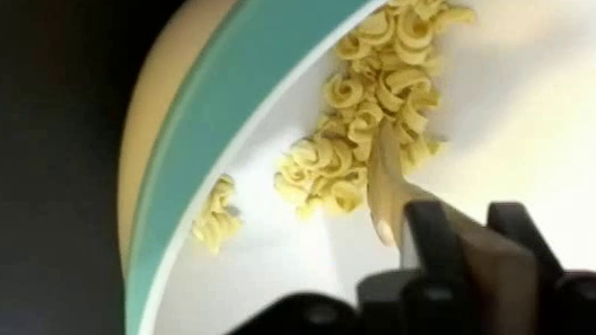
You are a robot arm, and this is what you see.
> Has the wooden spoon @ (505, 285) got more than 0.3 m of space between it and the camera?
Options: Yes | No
No
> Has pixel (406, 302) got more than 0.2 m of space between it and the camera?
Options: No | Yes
No
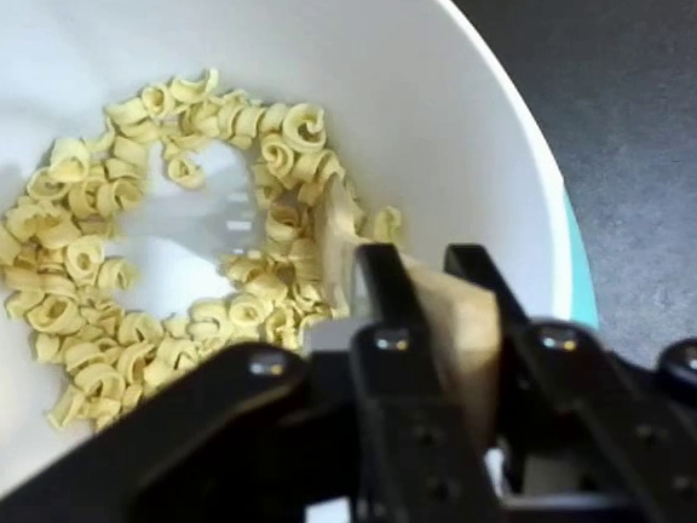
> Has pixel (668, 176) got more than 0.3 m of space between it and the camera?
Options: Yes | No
Yes
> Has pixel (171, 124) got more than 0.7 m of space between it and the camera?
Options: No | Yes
No
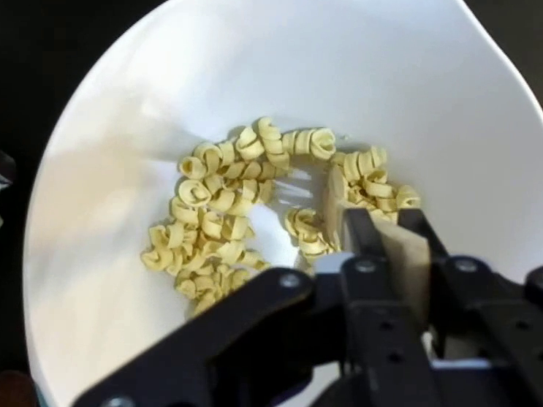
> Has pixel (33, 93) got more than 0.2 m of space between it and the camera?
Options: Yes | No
Yes
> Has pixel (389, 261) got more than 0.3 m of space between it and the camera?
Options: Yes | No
No
